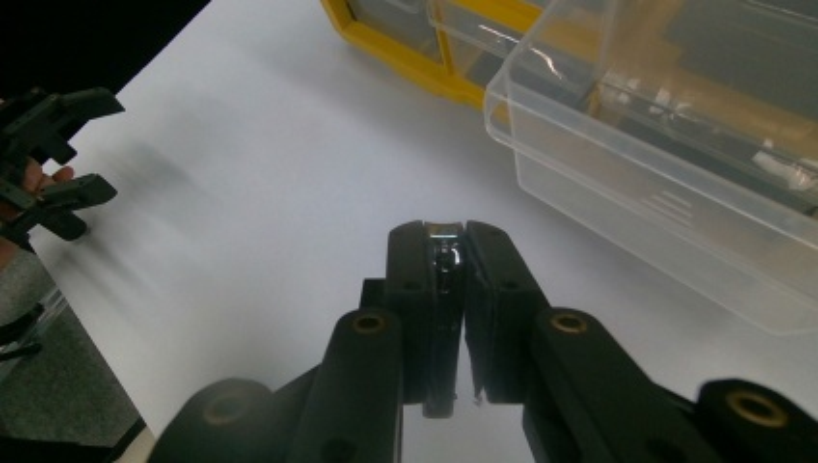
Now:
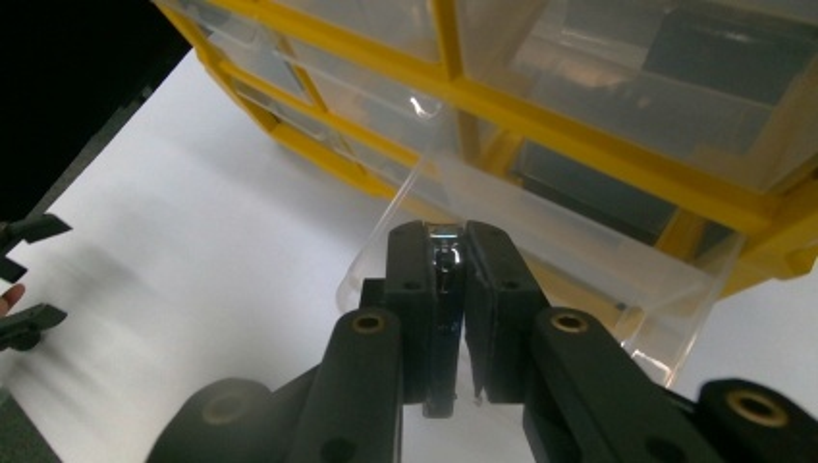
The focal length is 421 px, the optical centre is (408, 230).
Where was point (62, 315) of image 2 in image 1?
[112, 191]
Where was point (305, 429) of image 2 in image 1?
on the gripper
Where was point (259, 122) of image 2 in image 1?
[333, 15]
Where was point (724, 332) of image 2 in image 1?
out of view
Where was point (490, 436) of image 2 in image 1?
hidden
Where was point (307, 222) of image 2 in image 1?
[378, 129]
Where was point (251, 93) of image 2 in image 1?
out of view
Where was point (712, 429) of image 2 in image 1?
on the gripper
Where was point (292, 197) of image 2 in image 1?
[362, 102]
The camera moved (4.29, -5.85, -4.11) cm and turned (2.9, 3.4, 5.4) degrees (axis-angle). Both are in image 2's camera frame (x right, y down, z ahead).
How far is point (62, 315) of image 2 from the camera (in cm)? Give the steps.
Same point in image 1: (112, 191)
Lens distortion: small
With the camera's turn undone = (112, 191) rotated by (-2.9, -3.4, -5.4) degrees = (72, 242)
Disparity in y = 242 - 315 = -73 px
Pixels from centre = 242 - 230 = 12 px
Depth = (focal length * move down - pixels from centre * move ahead) / disparity = (421 * (-5.85) - 12 * (-4.11)) / (-73) = (-2462.85 - (-49.32)) / (-73) = -2413.53 / (-73) = 33.1 cm
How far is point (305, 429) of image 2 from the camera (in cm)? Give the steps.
Same point in image 1: it moves with the camera, so can't triangulate
Depth ~ 5.0 cm
